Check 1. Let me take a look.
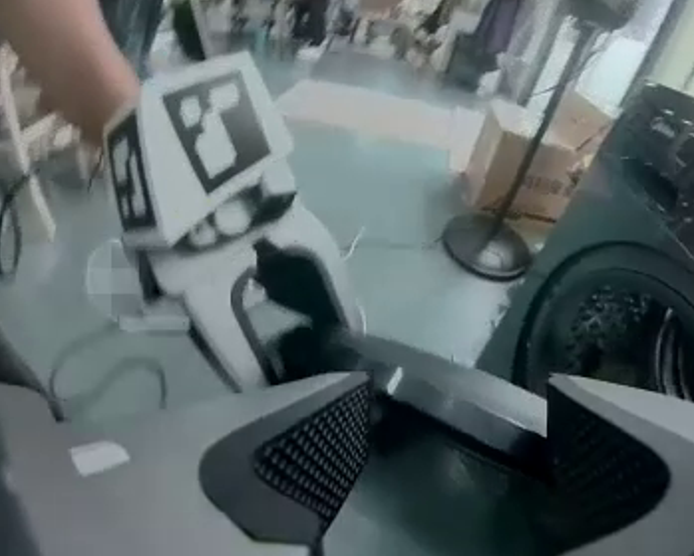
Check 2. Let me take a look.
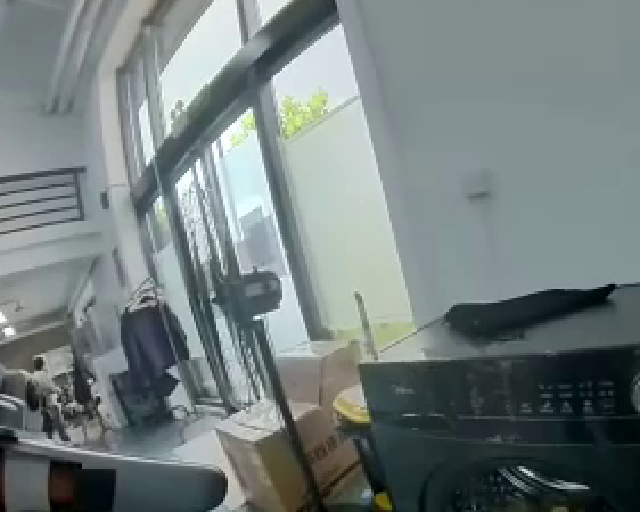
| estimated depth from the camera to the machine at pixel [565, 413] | 0.32 m |
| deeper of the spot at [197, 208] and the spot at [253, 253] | the spot at [197, 208] |
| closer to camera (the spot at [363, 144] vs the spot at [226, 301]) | the spot at [226, 301] |
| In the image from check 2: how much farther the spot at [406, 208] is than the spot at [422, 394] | 0.83 m |
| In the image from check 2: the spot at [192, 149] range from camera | 3.01 m |
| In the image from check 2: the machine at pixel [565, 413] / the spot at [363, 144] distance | 1.67 m |
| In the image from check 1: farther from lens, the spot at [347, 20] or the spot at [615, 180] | the spot at [347, 20] |
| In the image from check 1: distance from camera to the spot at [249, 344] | 0.17 m |
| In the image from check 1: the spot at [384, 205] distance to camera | 1.33 m |
